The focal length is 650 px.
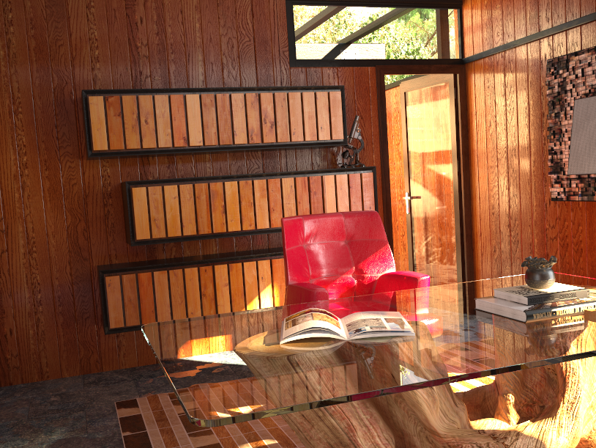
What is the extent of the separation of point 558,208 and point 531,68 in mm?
932

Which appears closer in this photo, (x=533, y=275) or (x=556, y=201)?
(x=533, y=275)

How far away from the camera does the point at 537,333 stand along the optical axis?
6.37 ft

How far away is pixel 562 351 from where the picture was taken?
1.74 m

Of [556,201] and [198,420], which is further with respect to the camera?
[556,201]

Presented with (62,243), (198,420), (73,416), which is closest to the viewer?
(198,420)

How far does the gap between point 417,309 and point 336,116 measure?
2135 millimetres

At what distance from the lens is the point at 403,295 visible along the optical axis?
2.71 meters

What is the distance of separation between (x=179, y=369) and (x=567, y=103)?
3.06m

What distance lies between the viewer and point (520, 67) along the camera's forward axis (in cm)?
435

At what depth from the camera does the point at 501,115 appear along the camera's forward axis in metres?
4.58

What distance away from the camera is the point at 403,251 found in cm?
609

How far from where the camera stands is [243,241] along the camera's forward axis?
443 centimetres

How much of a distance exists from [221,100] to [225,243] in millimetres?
966

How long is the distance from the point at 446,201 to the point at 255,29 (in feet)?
6.60

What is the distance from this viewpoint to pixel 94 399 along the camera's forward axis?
11.8 feet

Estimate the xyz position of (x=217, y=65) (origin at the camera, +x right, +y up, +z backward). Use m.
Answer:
(-0.53, 1.05, -4.33)

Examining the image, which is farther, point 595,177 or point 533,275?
point 595,177

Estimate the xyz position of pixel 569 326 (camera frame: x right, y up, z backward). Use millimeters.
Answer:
(838, -317, -2004)

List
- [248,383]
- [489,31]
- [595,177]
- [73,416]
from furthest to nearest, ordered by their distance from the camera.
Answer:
[489,31] → [595,177] → [73,416] → [248,383]

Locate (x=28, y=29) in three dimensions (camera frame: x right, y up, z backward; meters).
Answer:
(-1.62, 1.17, -3.94)

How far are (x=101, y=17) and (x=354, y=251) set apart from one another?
2.17 metres

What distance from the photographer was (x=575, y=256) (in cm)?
401
